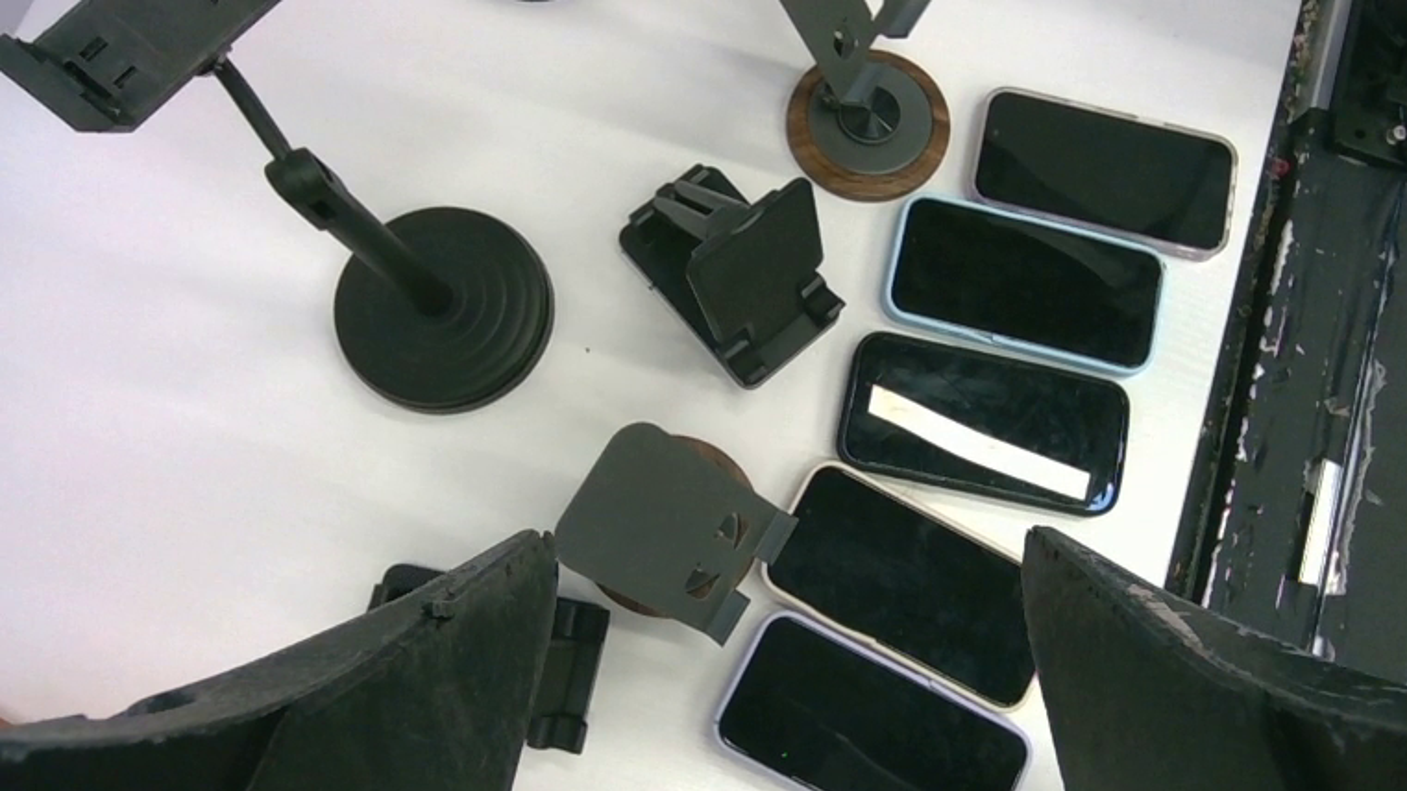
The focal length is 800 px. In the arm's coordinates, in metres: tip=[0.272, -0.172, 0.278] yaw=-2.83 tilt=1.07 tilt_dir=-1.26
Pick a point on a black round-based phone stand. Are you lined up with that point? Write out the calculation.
Black round-based phone stand: pixel (448, 359)
Where the gripper would land if lowered vertically: (790, 579)
Error right in the image ≈ -0.175 m
Error up in the image ≈ 0.113 m
Image right, in the arm's axes = (cos(yaw), sin(yaw)) = (cos(-2.83), sin(-2.83)) = (-0.952, -0.307)
Image up, in the arm's axes = (-sin(yaw), cos(yaw)) = (0.307, -0.952)
Move = error right × image right + error up × image up = -0.175 × (-0.952, -0.307) + 0.113 × (0.307, -0.952) = (0.201, -0.054) m
New position = tip + move = (0.272, -0.172) + (0.201, -0.054) = (0.473, -0.226) m
Length of the move = √(0.201² + (-0.054)²) = 0.208 m
Lined up (within 0.02 m)? 0.208 ≥ 0.02, so no
